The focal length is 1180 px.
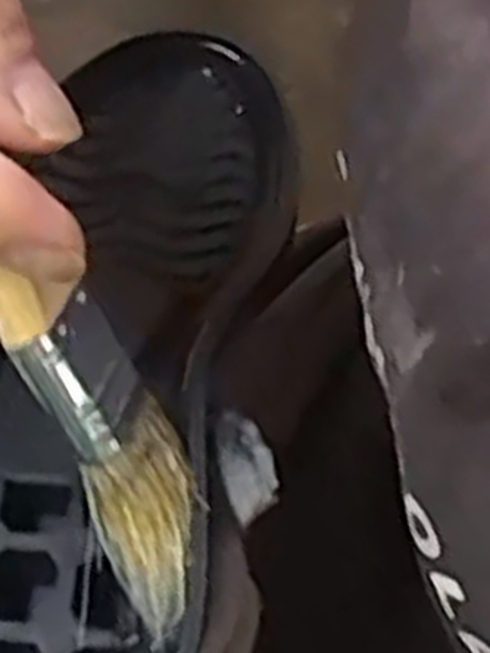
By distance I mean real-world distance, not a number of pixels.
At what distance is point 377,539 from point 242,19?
1.218 metres

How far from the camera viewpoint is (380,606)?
35.5 cm

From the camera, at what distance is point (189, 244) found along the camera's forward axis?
0.282m

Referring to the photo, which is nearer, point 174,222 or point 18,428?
point 18,428

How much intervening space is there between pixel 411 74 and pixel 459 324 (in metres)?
0.047

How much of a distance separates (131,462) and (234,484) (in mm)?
29

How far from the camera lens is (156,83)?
0.324 metres

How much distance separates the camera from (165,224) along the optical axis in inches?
11.30

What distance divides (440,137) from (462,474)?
0.180ft

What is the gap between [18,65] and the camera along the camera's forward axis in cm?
18.5

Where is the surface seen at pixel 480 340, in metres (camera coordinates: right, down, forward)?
(0.035, 0.002, 0.184)

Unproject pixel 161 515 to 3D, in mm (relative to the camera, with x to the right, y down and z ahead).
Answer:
(-14, 32, 205)

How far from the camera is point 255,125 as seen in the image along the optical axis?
12.57 inches

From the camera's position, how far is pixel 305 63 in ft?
4.973

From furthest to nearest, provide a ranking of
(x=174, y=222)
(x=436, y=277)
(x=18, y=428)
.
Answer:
(x=174, y=222), (x=18, y=428), (x=436, y=277)

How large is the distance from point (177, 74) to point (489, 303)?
0.171 metres

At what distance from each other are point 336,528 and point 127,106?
139 mm

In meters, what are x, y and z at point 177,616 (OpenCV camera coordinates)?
(-0.011, 0.047, 0.201)

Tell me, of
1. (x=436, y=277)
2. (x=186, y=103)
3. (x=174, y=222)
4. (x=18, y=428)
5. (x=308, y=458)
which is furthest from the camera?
(x=308, y=458)

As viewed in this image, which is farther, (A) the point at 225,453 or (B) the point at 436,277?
(A) the point at 225,453

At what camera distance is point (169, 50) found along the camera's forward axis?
1.077 ft

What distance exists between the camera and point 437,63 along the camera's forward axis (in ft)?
0.658
